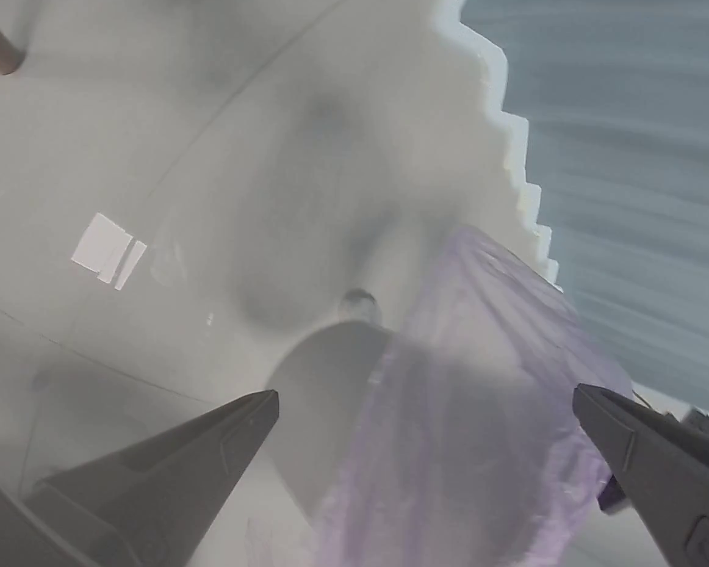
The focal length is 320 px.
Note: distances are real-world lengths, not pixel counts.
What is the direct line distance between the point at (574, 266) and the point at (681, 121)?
Close to 718 millimeters.

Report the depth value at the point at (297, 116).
Around 388 millimeters.

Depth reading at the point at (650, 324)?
Estimated at 845 millimeters.

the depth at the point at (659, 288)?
The depth is 665 millimeters.

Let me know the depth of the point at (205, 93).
Its depth is about 316 millimeters.

